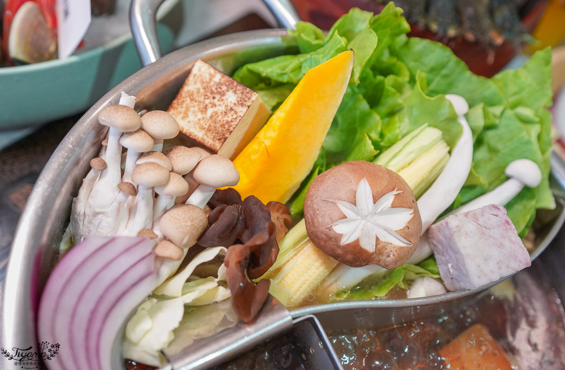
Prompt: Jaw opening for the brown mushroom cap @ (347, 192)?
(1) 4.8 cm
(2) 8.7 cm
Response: 1

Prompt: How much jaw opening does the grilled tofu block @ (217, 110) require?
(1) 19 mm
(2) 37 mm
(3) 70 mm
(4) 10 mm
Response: 2

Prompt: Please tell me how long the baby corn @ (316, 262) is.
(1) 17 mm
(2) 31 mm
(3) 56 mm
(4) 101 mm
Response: 4

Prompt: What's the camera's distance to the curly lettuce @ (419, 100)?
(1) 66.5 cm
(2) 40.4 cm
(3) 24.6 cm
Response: 3

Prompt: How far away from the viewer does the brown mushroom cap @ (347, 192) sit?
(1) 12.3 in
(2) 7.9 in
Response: 2

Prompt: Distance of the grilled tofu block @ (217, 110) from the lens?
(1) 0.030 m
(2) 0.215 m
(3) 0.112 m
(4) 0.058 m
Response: 2

